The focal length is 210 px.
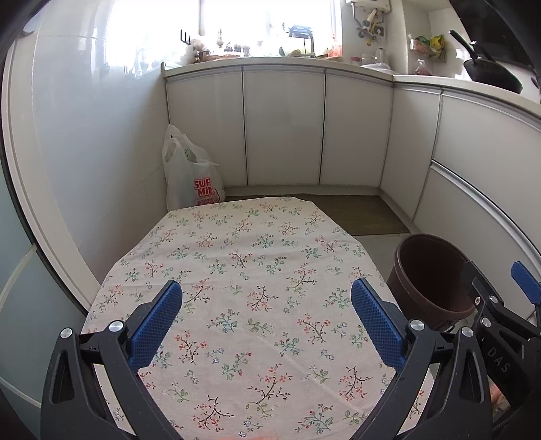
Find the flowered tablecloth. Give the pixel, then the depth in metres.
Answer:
(236, 270), 0.406 metres

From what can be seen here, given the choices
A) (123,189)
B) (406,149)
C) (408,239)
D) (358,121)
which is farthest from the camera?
(358,121)

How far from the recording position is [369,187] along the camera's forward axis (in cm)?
115.4

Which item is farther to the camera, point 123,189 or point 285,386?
point 123,189

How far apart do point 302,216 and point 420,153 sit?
2.260 ft

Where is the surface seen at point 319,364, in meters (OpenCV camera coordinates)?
(0.076, 0.203, 0.244)

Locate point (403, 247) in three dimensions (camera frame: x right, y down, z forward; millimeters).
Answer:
(321, 55, 413)

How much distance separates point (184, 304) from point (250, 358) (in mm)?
154

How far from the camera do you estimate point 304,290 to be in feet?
1.190

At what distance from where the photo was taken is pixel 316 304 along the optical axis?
336mm

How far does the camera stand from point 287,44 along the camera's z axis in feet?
3.316

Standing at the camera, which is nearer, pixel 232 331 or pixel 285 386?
pixel 285 386

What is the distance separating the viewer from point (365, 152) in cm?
102.4

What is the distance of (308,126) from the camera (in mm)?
955

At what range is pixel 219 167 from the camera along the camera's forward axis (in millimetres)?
1068

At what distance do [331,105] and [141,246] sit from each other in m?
1.012

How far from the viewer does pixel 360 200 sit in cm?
116.7

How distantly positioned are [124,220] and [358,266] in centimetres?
73.5
